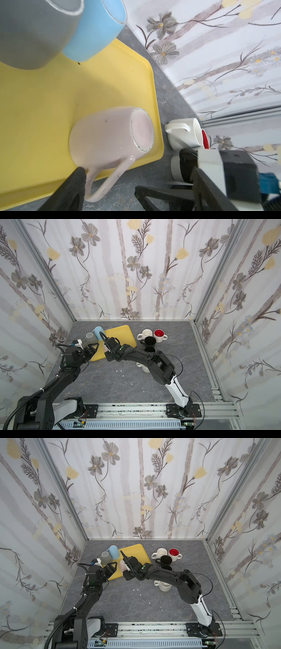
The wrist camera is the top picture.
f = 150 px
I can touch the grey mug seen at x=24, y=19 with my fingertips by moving ten centimetres to the left, eight centimetres up and eight centimetres forward.
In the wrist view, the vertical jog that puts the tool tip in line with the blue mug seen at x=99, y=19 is eight centimetres up.
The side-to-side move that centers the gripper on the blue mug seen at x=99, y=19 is five centimetres to the left.
